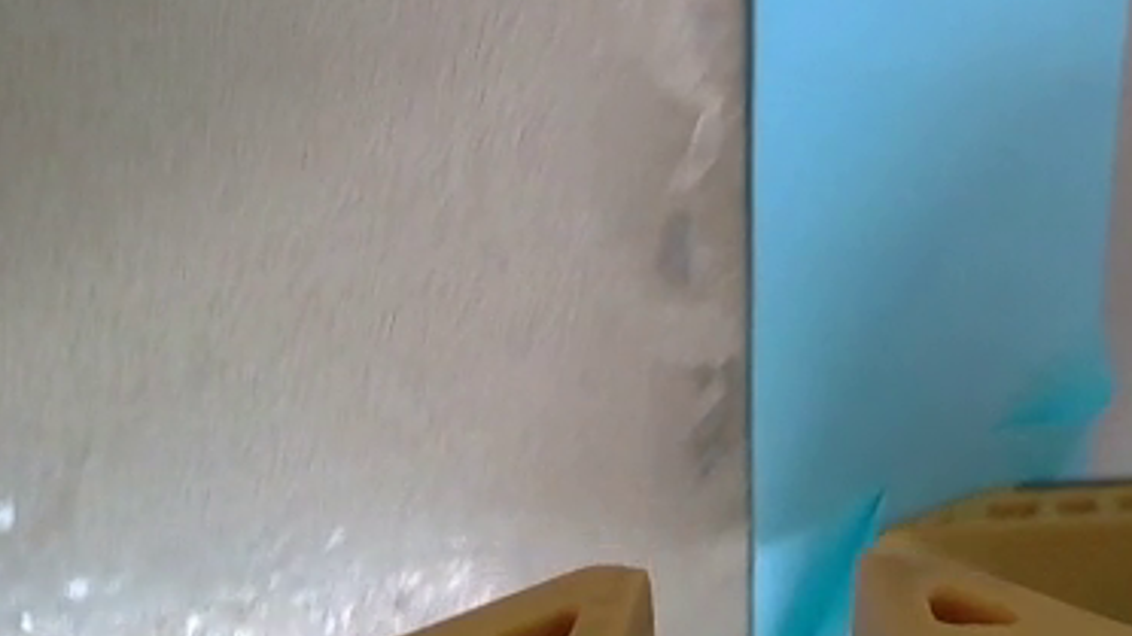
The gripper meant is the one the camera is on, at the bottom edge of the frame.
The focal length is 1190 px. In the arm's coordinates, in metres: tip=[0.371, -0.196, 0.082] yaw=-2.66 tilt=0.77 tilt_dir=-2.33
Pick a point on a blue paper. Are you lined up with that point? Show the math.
Blue paper: at (938, 59)
Going straight down, the gripper lands at: (370, 370)
Gap right in the picture ≈ 0.101 m
Gap up in the picture ≈ 0.029 m
Picture right, in the arm's axes = (cos(yaw), sin(yaw)) = (cos(-2.66), sin(-2.66)) = (-0.886, -0.463)
Picture up, in the arm's axes = (-sin(yaw), cos(yaw)) = (0.463, -0.886)
Move = gap right · picture right + gap up · picture up = 0.101 · (-0.886, -0.463) + 0.029 · (0.463, -0.886) = (-0.076, -0.072) m
Goal = tip + move = (0.371, -0.196) + (-0.076, -0.072) = (0.295, -0.268) m
Length of the move = √((-0.076)² + (-0.072)²) = 0.105 m
Lined up (within 0.02 m)? 0.105 ≥ 0.02, so no
